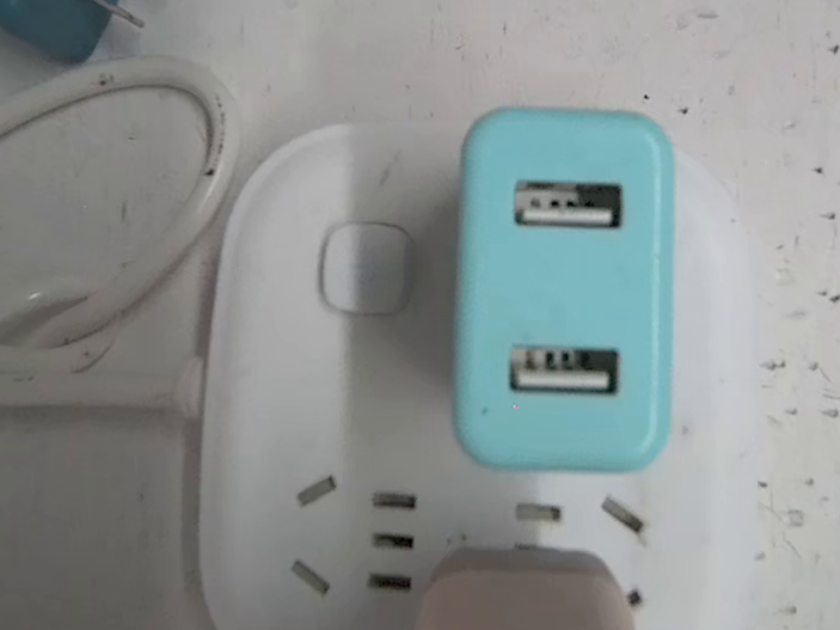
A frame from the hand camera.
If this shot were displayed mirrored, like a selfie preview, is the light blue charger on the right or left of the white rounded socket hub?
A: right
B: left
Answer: B
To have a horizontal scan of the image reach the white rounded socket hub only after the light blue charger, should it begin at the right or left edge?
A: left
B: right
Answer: B
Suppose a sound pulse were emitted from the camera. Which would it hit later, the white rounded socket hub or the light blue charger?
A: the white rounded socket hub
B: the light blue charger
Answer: A
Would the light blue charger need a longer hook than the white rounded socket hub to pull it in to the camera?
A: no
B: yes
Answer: A
